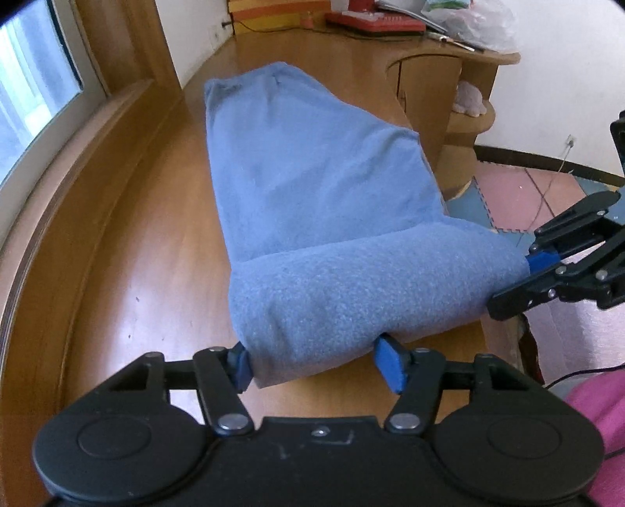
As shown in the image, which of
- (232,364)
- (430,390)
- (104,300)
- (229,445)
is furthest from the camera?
(104,300)

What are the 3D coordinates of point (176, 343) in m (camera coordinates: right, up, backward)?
(-0.121, -0.064, -0.221)

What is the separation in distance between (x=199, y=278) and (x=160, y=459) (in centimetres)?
22.8

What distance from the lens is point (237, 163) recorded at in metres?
0.308

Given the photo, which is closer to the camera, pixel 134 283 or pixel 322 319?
pixel 322 319

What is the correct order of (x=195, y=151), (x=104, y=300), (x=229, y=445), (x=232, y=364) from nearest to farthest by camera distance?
1. (x=229, y=445)
2. (x=232, y=364)
3. (x=104, y=300)
4. (x=195, y=151)

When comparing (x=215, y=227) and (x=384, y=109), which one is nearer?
(x=215, y=227)

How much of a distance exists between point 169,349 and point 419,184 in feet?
0.931

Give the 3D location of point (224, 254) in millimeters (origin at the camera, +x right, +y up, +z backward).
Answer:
(-90, 13, -267)

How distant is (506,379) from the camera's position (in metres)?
0.074

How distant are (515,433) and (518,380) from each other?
29mm

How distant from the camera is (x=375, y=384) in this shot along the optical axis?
0.194 m

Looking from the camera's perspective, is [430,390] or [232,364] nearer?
[430,390]

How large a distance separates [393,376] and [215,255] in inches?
8.37

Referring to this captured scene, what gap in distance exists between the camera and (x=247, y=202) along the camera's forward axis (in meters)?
0.278

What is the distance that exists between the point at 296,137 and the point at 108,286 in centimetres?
27.8

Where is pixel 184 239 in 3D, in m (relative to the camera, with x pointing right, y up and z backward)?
(-0.140, 0.029, -0.281)

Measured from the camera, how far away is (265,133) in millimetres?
334

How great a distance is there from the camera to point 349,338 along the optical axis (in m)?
0.139

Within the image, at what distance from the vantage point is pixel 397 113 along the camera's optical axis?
388 mm

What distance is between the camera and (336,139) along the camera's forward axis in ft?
1.057

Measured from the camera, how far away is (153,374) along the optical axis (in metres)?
0.075
